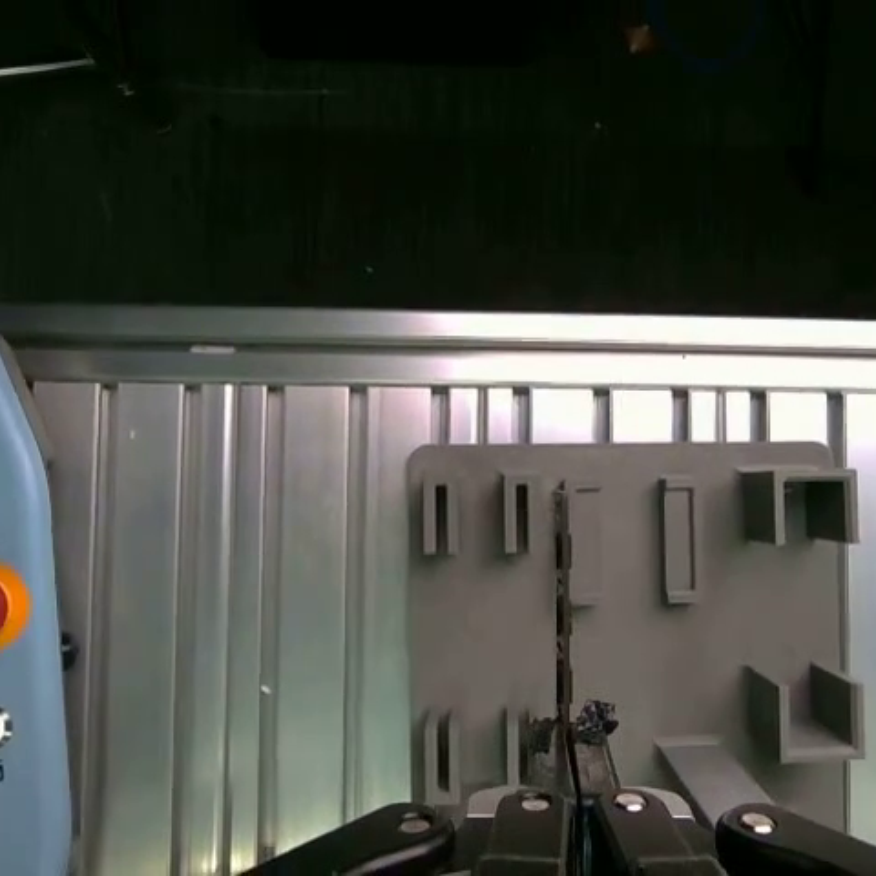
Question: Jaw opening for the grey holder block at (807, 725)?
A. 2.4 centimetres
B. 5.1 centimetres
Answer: B

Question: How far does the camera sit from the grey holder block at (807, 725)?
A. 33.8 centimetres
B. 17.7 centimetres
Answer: A

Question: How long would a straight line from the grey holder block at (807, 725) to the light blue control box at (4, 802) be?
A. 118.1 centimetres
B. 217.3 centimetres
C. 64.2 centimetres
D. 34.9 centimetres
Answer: D

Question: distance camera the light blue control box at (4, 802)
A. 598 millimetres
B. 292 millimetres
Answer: B

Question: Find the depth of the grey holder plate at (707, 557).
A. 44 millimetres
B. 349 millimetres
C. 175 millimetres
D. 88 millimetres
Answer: B

